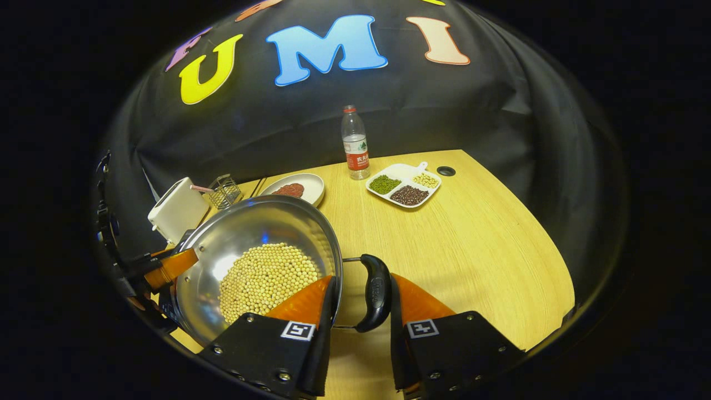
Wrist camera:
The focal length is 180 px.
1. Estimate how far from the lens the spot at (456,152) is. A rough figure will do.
The spot at (456,152) sits about 54 centimeters away.
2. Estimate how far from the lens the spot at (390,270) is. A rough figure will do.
The spot at (390,270) sits about 26 centimeters away.
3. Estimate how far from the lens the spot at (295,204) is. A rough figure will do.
The spot at (295,204) sits about 21 centimeters away.
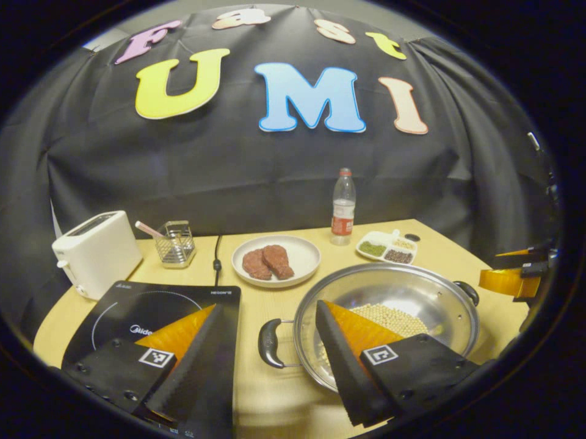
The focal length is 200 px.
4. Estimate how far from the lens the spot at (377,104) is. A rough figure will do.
The spot at (377,104) sits about 56 centimeters away.
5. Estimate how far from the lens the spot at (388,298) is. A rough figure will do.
The spot at (388,298) sits about 29 centimeters away.
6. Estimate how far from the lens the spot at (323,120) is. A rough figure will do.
The spot at (323,120) sits about 56 centimeters away.
